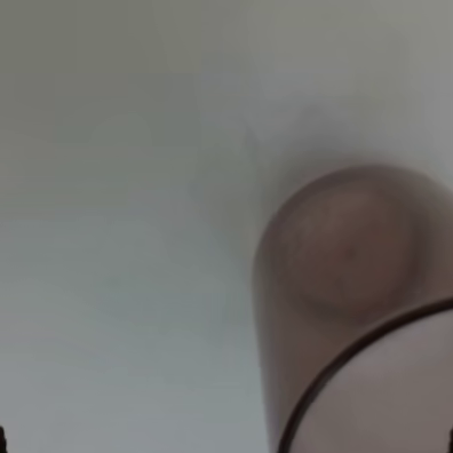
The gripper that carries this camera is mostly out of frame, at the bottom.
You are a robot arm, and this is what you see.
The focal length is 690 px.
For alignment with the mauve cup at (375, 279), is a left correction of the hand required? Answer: No.
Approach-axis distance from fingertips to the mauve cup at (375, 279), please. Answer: 7.5 cm.
